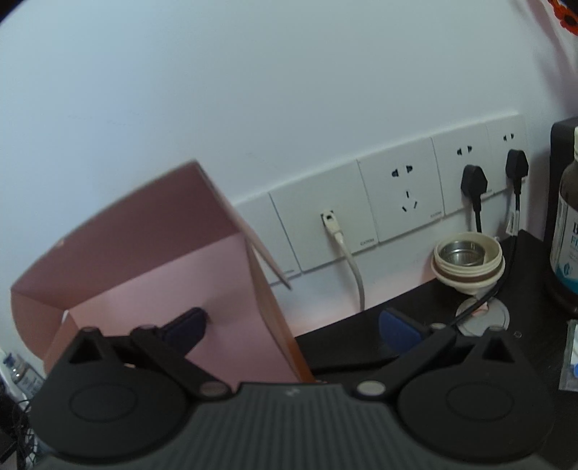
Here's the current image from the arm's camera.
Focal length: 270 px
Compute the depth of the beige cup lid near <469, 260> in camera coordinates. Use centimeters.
I'd say 24.7cm.
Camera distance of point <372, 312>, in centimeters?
Close to 27.4cm.
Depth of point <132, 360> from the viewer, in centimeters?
Point <132, 360> sits about 7.5cm away.
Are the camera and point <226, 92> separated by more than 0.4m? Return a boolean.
False
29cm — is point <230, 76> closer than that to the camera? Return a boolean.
True
